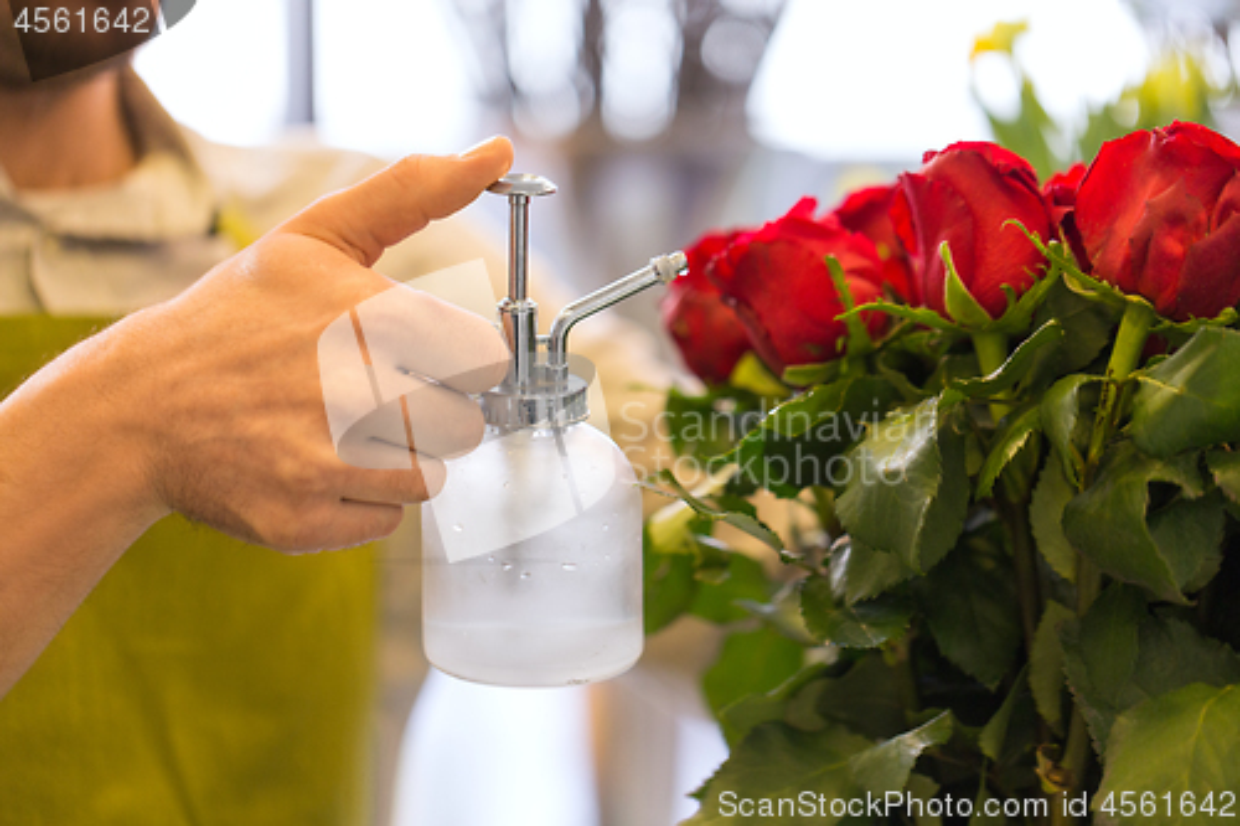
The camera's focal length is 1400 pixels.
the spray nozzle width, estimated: 6.1 cm
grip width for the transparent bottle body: 7.4 cm
